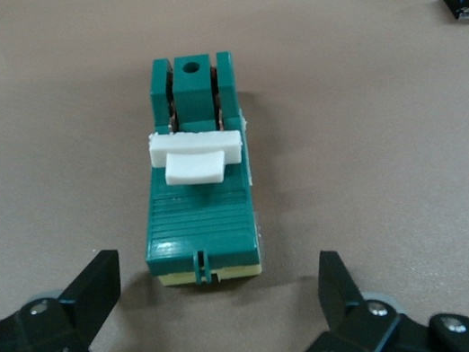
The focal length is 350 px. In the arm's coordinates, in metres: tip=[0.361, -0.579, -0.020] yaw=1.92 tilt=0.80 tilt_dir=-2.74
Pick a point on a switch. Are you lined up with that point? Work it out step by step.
Switch: at (200, 190)
Spot straight below the gripper: (219, 271)
Gap right in the image ≈ -0.003 m
Gap up in the image ≈ 0.020 m
Image right, in the arm's axes = (cos(yaw), sin(yaw)) = (cos(1.92), sin(1.92)) = (-0.342, 0.940)
Image up, in the arm's axes = (-sin(yaw), cos(yaw)) = (-0.940, -0.342)
Move = gap right * image right + gap up * image up = -0.003 * (-0.342, 0.940) + 0.020 * (-0.940, -0.342) = (-0.018, -0.010) m
New position = tip + move = (0.361, -0.579) + (-0.018, -0.010) = (0.343, -0.589) m
Length of the move = sqrt((-0.018)^2 + (-0.010)^2) = 0.021 m
Lined up (within 0.02 m)? 0.021 >= 0.02, so no
